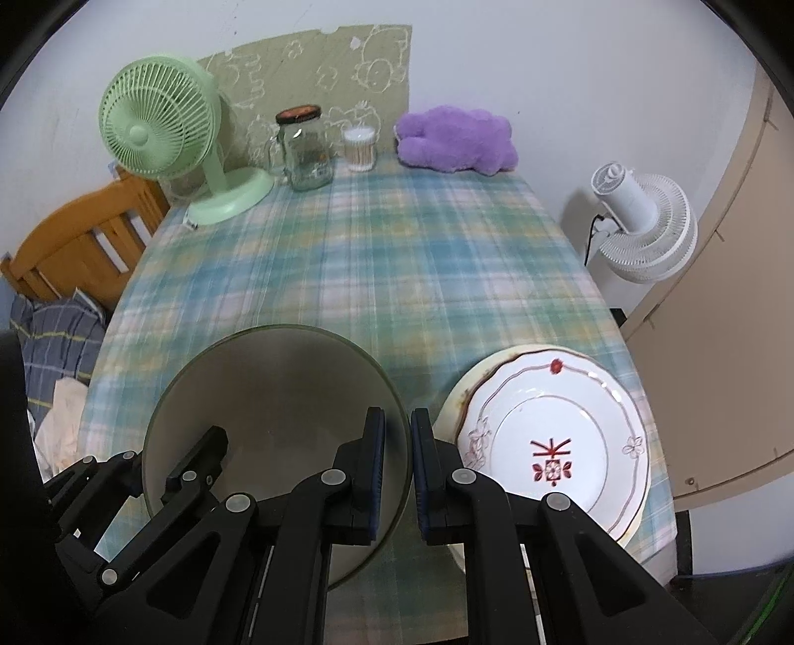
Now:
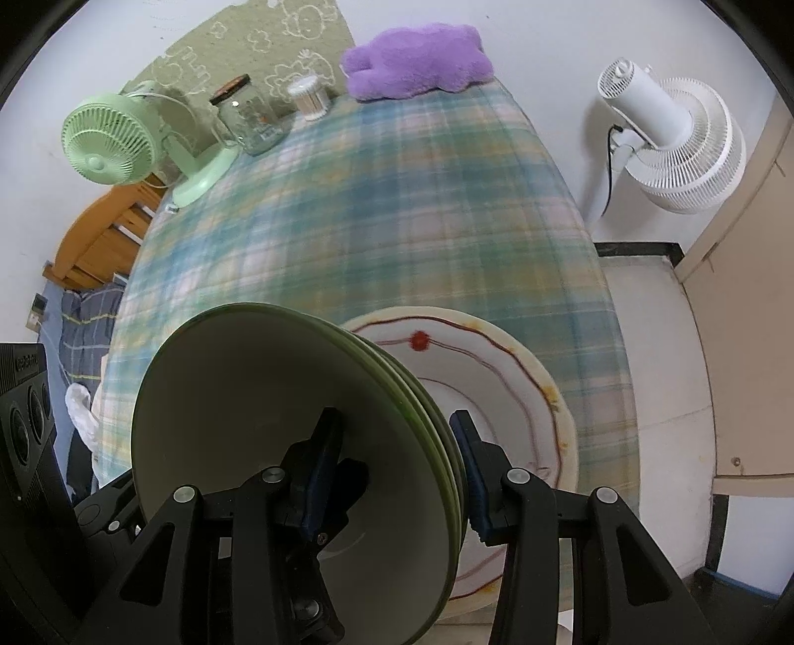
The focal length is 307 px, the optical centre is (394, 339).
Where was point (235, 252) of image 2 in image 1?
[306, 282]
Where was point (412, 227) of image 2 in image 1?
[493, 287]
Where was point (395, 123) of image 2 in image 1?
[447, 194]
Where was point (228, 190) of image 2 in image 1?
[271, 219]
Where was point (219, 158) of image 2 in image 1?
[254, 183]
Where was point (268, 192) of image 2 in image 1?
[331, 230]
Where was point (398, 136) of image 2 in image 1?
[454, 206]
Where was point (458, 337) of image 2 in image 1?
[578, 363]
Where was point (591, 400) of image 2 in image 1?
hidden
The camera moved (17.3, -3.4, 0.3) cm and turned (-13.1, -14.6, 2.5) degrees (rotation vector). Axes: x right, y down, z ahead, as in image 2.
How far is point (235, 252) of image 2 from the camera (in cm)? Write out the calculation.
Match in image 1: (306, 282)
Lens distortion: too large to triangulate
Depth by eye ~ 33.0 cm
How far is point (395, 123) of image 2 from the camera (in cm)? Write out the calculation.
Match in image 1: (447, 194)
Lens distortion: too large to triangulate
Depth by eye ~ 34.4 cm
